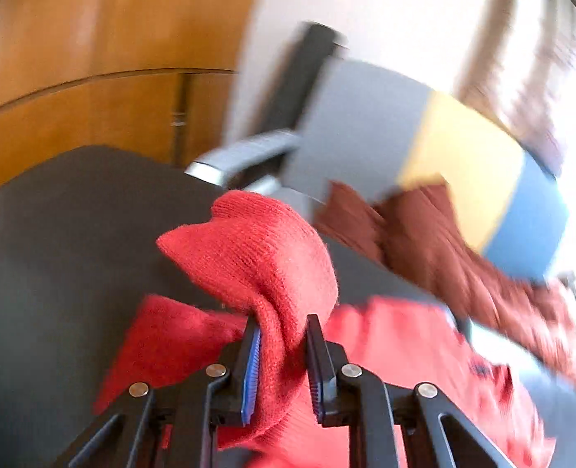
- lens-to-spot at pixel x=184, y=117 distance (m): 0.924
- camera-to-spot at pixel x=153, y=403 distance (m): 0.057
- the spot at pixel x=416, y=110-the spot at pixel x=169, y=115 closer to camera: spot at pixel x=416, y=110
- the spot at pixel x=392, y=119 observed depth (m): 0.730
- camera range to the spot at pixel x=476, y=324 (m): 0.315
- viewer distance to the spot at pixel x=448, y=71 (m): 0.733
